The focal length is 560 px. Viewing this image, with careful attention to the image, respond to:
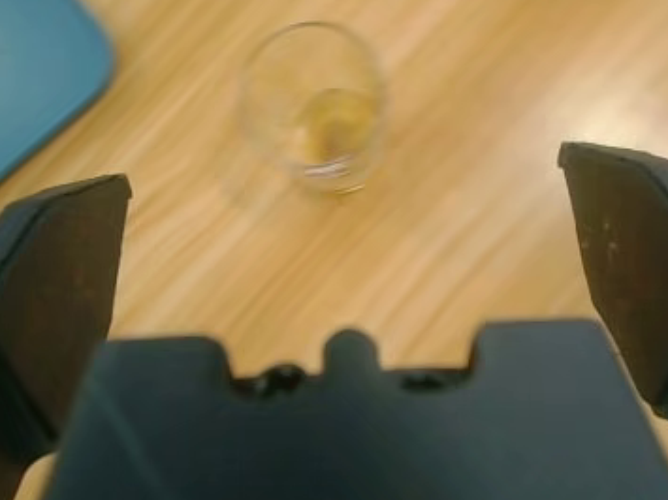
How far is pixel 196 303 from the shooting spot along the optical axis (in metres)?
0.344

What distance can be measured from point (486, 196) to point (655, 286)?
24.0 centimetres

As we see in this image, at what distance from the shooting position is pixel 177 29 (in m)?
0.360

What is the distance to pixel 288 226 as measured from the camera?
338 mm

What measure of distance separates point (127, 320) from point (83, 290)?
0.266 m

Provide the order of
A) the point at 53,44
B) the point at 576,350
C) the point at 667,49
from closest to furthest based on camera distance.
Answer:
the point at 576,350 → the point at 667,49 → the point at 53,44

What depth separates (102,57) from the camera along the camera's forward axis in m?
0.363

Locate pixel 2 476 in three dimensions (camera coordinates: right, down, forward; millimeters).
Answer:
(-48, 32, 83)

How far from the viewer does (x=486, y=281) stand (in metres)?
0.317

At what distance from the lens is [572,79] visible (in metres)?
0.317

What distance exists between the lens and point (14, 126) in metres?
0.370

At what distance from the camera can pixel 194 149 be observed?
352mm

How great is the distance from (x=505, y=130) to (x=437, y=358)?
0.452 feet

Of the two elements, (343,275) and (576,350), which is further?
(343,275)

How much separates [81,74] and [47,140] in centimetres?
4.9

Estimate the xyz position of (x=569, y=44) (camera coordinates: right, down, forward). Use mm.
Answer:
(139, -121, 319)

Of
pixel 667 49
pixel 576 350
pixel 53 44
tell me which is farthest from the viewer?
pixel 53 44

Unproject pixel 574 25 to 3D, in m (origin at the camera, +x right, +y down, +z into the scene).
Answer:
(0.142, -0.133, 0.319)

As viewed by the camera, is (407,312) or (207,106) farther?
(207,106)

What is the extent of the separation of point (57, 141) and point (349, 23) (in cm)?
20.6

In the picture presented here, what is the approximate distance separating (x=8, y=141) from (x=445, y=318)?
11.94 inches

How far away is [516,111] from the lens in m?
0.321

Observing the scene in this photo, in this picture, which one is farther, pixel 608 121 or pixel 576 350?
pixel 608 121
